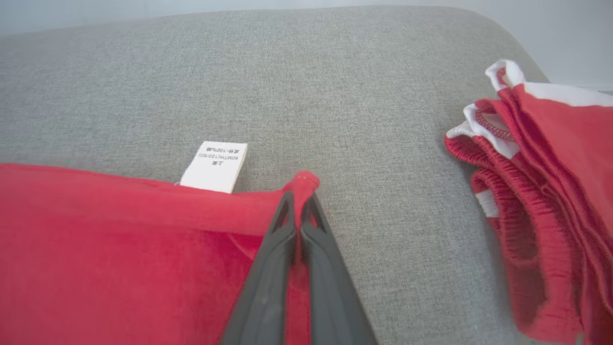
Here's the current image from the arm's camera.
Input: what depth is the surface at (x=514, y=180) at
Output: 124 mm, roughly.
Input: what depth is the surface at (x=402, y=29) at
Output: 240 mm, roughly.
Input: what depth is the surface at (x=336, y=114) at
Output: 178 mm, roughly.
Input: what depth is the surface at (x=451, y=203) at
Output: 152 mm, roughly.
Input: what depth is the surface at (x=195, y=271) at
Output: 126 mm, roughly.
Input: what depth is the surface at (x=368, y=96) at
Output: 189 mm, roughly.
